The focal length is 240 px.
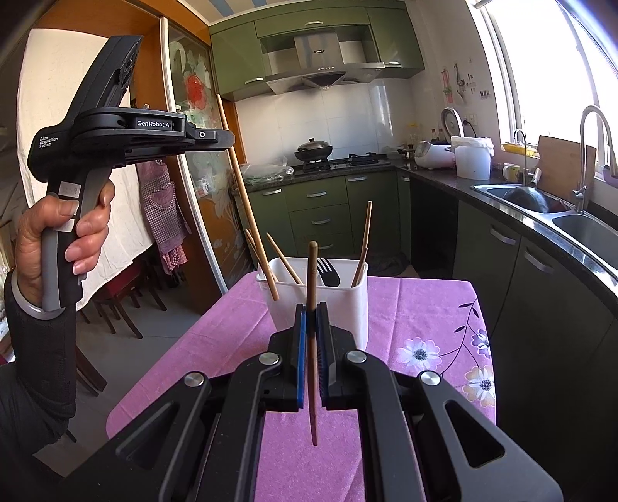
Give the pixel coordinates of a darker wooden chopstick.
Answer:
(312,270)

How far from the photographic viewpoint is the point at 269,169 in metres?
1.794

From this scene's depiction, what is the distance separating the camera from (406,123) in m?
1.913

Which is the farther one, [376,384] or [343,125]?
[343,125]

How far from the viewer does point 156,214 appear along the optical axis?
1174 millimetres

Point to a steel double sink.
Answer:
(572, 220)

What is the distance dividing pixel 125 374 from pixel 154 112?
1.831 metres

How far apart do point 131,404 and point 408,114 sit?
8.661 ft

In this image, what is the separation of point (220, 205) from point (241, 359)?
4.635ft

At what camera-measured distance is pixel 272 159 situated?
2133mm

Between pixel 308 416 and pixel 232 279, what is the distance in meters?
1.493

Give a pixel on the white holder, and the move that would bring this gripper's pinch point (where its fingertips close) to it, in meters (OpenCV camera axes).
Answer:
(348, 309), offset (0.048, 0.028, 0.145)

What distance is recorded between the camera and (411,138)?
1.904 meters

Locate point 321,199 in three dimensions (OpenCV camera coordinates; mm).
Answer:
(114, -419, 1766)

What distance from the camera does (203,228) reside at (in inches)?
51.08

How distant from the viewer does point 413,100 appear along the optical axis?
5.876ft

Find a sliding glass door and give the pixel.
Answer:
[201,185]

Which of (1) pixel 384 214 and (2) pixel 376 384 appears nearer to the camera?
(2) pixel 376 384

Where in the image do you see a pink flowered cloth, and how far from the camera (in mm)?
[417,309], 412 mm

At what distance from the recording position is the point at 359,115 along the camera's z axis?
192.4cm

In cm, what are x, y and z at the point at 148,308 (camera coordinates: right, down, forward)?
(-152.0, 51.3, 188.1)

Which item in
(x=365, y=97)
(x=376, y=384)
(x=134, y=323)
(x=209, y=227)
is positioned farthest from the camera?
(x=365, y=97)
